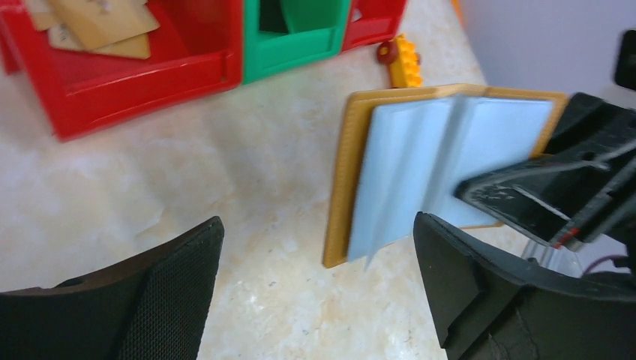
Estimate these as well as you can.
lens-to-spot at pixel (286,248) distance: 26.7 cm
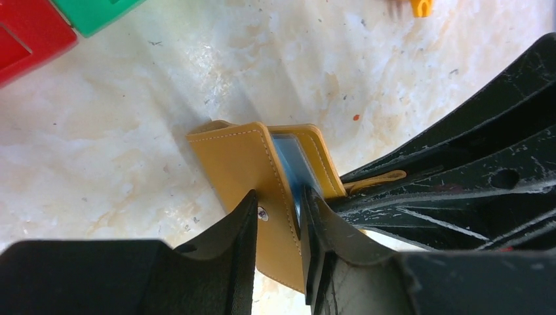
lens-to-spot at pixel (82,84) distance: 13.5 cm
